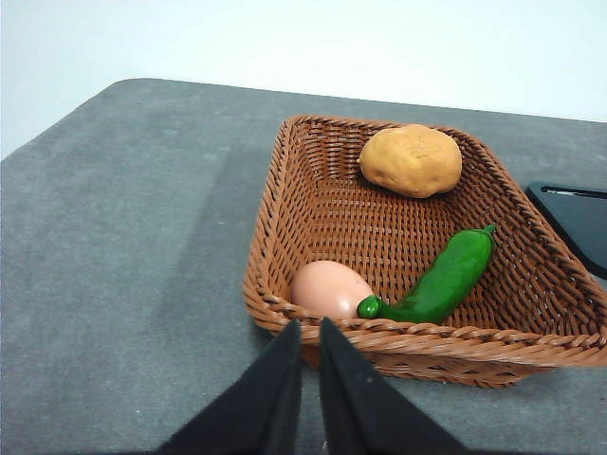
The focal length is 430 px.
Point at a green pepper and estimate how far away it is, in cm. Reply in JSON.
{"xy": [442, 281], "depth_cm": 27.7}
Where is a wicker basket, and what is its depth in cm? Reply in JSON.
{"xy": [284, 189], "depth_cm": 31.0}
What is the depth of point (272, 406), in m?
0.079
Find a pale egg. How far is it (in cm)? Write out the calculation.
Location: (330, 288)
Opposite edges: (296, 273), (358, 304)
Size in pixels = √((358 − 296)² + (304 − 273)²) = 69 px
Real size ≈ 4.2 cm
Depth = focal length × real size / size in pixels = 430 × 4.2 / 69 = 26.2 cm
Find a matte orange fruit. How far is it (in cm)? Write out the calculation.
Location: (412, 160)
Opposite edges: (367, 142), (459, 178)
Size in pixels = √((459 − 367)² + (178 − 142)²) = 99 px
Real size ≈ 9.1 cm
Depth = focal length × real size / size in pixels = 430 × 9.1 / 99 = 39.5 cm
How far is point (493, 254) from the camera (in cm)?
32.1
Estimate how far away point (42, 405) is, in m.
0.218
